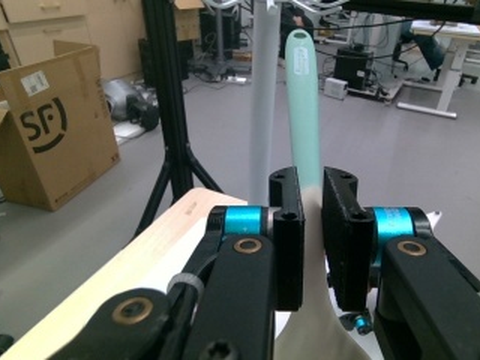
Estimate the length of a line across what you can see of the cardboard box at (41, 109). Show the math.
Real size: about 65.1 cm
Opposite edges: (13, 69), (91, 181)
Apparent size = sqrt((91 - 13)^2 + (181 - 69)^2) = 136 px
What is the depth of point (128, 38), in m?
2.91
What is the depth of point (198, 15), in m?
3.30
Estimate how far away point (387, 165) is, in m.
2.00
